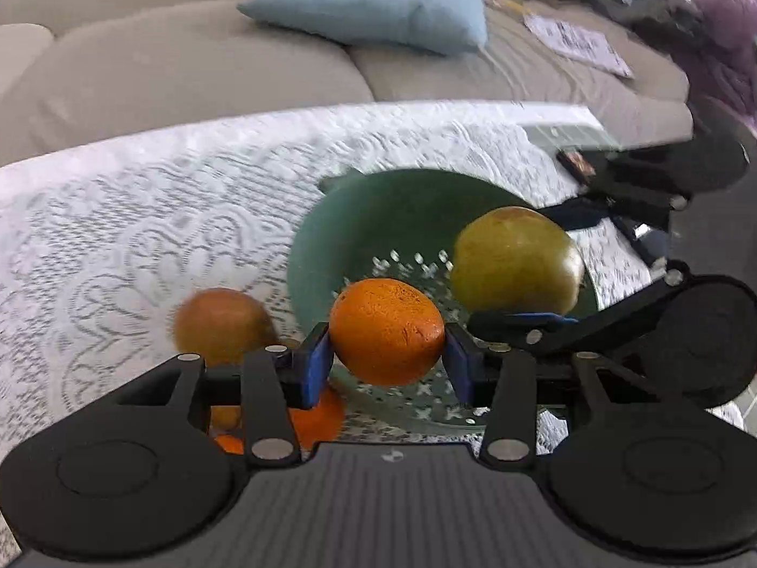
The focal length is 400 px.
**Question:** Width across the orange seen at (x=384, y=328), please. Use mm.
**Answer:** about 39 mm

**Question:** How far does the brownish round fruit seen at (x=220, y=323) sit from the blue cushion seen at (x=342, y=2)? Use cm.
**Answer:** about 60.9 cm

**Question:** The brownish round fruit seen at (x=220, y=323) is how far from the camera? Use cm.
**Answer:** about 21.1 cm

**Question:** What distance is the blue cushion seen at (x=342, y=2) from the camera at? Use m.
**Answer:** about 0.613 m

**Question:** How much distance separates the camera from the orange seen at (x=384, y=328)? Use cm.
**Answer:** about 12.9 cm

